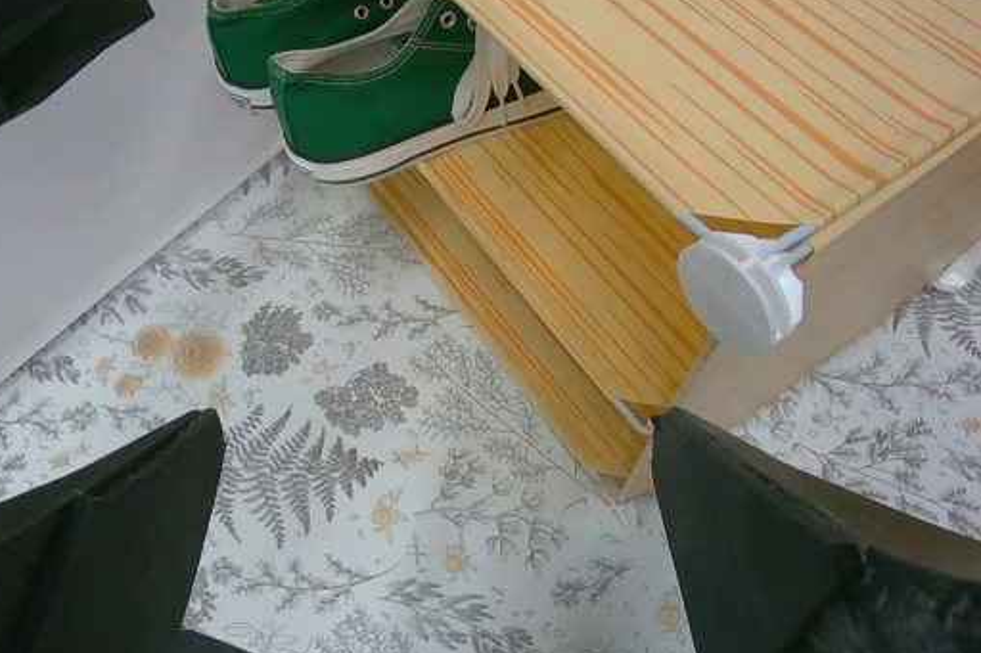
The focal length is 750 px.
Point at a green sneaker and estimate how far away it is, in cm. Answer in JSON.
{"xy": [374, 104], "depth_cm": 40.9}
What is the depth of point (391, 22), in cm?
40.9
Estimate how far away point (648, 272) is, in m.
0.395
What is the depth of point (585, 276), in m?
0.399
